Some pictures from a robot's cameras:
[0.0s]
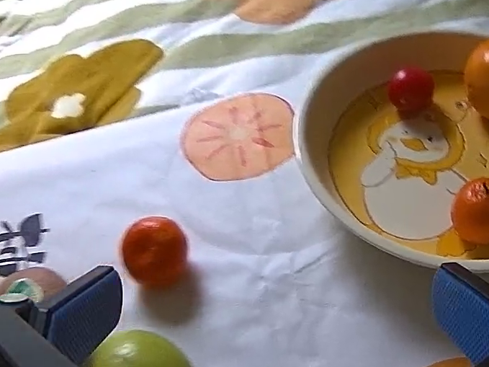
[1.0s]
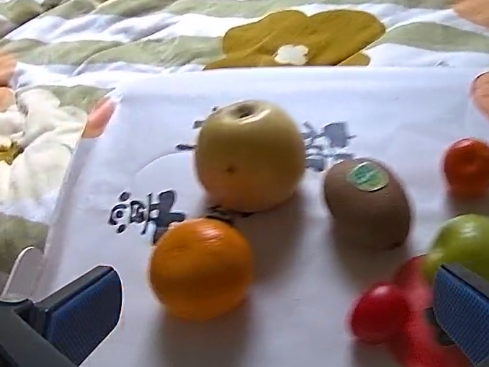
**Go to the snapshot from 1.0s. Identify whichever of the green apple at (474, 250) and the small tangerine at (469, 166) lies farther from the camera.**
small tangerine

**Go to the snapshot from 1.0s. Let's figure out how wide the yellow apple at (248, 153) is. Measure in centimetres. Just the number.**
7.0

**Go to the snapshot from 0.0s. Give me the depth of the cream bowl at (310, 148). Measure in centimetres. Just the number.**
31.3

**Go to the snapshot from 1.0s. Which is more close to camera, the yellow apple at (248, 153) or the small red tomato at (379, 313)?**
small red tomato

